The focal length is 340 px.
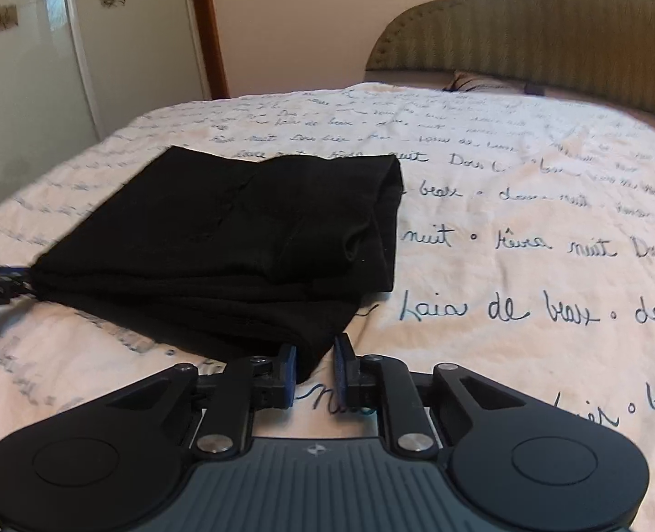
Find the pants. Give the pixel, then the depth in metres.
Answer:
[229,240], 0.209 metres

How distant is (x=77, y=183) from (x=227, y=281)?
17.61 inches

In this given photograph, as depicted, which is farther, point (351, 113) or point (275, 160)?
point (351, 113)

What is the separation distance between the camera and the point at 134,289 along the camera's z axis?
0.183 metres

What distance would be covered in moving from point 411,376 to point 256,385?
0.143ft

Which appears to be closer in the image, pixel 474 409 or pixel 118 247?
pixel 474 409

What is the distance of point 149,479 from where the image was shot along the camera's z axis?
1.67 inches

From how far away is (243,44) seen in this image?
139.7 centimetres

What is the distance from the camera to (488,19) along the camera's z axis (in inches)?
39.60

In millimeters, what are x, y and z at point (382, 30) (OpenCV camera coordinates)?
(247, -1020, 1209)

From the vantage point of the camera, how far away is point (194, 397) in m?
0.083

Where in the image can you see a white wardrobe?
[23,85]

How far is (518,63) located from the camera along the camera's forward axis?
1.078m

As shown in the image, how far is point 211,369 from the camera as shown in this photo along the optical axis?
15.8cm

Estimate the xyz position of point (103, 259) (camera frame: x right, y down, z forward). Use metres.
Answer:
(-0.158, -0.004, 0.204)

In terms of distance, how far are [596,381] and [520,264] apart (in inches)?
3.72

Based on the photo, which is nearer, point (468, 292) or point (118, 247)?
point (468, 292)

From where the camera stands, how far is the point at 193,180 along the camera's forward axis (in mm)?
298

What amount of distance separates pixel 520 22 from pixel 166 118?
4.520 feet
